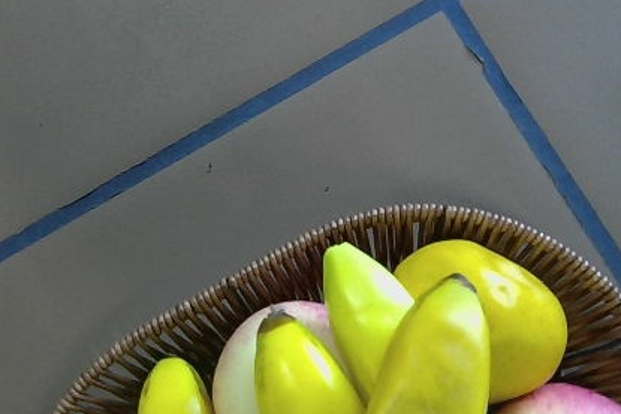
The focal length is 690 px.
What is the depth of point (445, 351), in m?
0.225
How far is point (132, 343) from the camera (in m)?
0.322
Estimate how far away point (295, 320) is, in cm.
26.6
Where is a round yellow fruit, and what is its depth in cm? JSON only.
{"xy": [522, 310], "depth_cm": 28.0}
